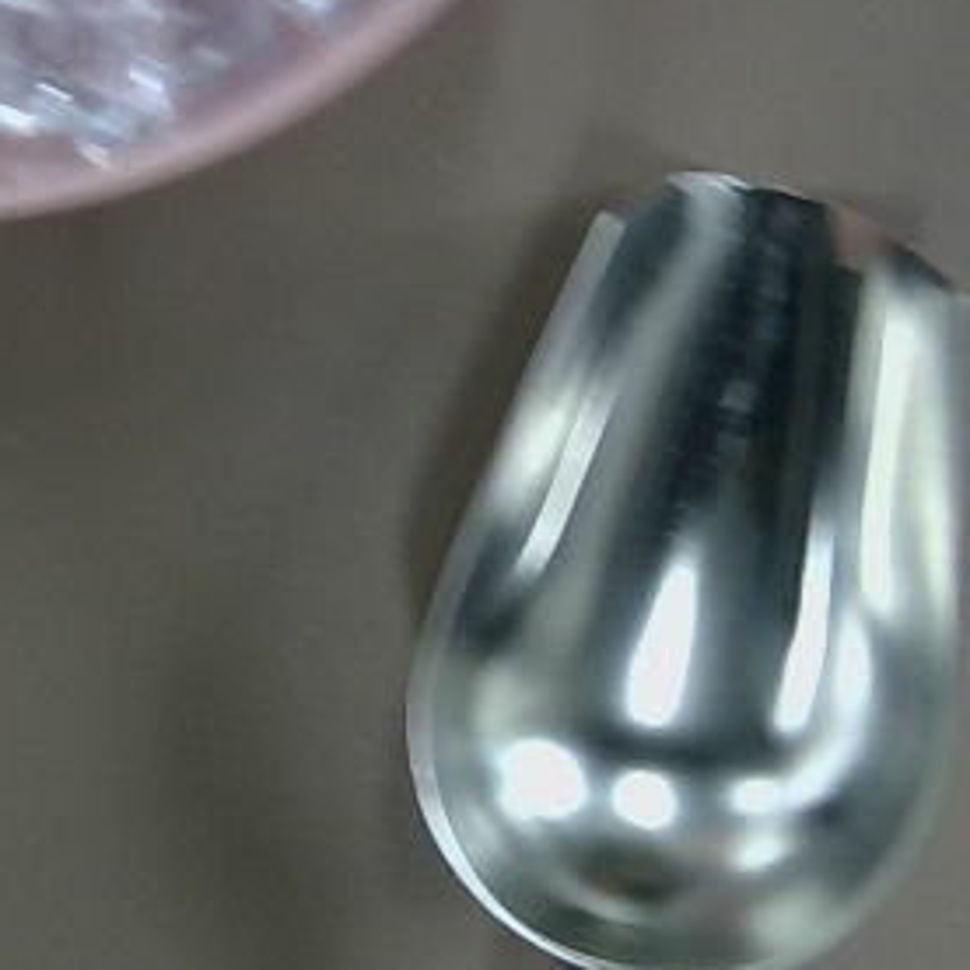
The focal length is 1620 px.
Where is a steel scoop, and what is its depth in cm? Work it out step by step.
Location: (691, 635)
Endpoints: (414, 671), (907, 852)
Span in pixels = √((907 - 414)² + (852 - 671)²) = 525 px
True span ≈ 10.0 cm
Depth = focal length · true span / span in pixels = 1620 · 10.0 / 525 = 30.9 cm
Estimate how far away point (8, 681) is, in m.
0.329
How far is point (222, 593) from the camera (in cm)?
32.6
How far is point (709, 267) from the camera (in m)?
0.298
